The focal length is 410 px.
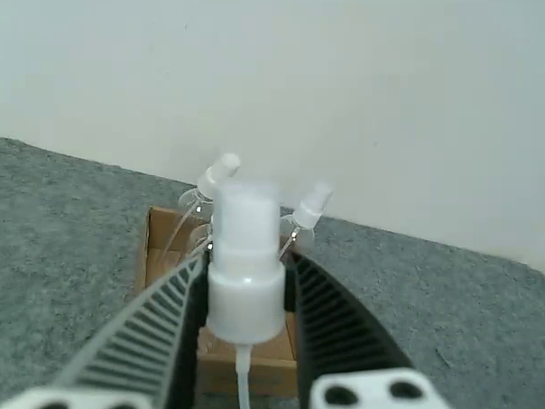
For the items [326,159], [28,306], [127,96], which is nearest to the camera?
[28,306]

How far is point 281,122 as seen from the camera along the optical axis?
0.494m

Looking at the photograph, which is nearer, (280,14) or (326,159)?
(280,14)

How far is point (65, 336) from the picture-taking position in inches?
12.68

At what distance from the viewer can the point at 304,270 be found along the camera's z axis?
120mm

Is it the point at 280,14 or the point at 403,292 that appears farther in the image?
the point at 403,292

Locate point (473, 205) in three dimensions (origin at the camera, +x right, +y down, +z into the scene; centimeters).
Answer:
(30.8, 0.1, 62.8)

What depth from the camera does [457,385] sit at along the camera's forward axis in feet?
1.486

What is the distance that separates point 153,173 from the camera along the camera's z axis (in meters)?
0.516

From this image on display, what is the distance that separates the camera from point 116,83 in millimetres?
438

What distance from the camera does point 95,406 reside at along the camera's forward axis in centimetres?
6.9

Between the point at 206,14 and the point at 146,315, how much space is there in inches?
14.97

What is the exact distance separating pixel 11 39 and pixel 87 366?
432 mm

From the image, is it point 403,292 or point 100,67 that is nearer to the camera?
point 100,67

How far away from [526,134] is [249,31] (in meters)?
0.397

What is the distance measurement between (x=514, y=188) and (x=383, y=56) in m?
0.320

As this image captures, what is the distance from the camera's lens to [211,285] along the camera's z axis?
12.0 cm

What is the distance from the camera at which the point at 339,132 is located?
51.3cm

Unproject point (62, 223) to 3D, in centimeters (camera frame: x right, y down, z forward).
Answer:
(-21.0, 1.9, 40.8)

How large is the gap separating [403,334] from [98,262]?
0.346 m

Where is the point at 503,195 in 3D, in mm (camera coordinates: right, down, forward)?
(351, -14, 622)

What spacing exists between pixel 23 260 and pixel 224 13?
30.0cm

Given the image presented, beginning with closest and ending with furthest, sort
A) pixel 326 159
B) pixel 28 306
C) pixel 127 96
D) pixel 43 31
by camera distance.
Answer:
pixel 28 306 < pixel 43 31 < pixel 127 96 < pixel 326 159
